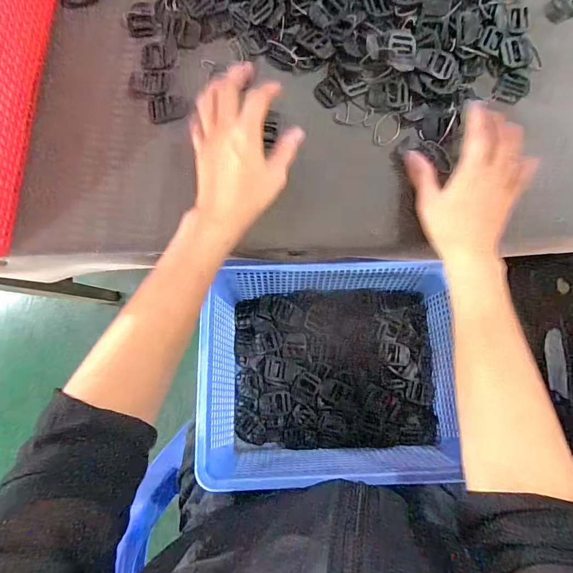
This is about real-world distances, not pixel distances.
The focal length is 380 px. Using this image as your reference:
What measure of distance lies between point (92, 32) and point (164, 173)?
177 millimetres

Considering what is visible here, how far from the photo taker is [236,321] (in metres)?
0.50

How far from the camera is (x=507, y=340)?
303 millimetres

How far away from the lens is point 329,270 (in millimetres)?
491

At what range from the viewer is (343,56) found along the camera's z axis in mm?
382

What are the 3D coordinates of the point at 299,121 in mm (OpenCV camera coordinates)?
(14, -168, 383)

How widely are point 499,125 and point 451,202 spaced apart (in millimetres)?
93

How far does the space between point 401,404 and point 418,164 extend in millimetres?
279

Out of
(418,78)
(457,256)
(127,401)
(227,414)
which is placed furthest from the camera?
(227,414)

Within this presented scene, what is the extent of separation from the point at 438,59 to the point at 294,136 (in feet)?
0.57

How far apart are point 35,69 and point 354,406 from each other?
508 mm

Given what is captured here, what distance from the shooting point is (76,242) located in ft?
1.20

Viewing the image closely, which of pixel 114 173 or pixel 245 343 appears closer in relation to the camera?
pixel 114 173

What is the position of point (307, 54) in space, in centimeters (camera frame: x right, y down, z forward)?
(2.2, -23.8, 38.5)

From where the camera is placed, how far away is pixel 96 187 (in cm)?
37.9

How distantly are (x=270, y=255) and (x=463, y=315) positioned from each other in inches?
7.42

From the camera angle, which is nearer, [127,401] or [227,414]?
[127,401]

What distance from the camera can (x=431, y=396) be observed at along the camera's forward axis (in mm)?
480

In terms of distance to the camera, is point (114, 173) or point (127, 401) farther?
point (114, 173)

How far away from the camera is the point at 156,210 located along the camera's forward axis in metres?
0.39

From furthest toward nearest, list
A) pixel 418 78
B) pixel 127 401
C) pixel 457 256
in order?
1. pixel 418 78
2. pixel 457 256
3. pixel 127 401

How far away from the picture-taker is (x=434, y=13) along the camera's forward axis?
14.91 inches

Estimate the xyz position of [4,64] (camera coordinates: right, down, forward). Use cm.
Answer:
(-25.4, -19.9, 33.8)
